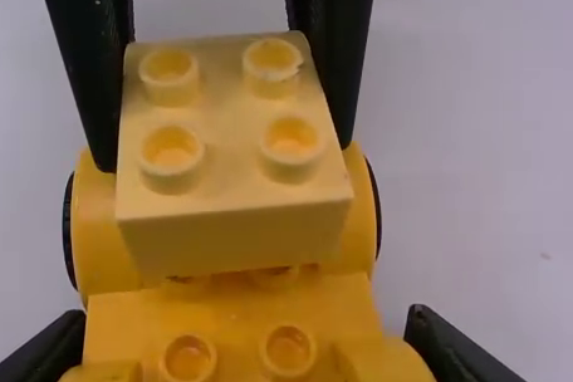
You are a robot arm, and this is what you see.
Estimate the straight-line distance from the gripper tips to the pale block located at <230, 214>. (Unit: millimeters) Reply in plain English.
The gap from the gripper tips to the pale block located at <230, 214> is around 37mm.
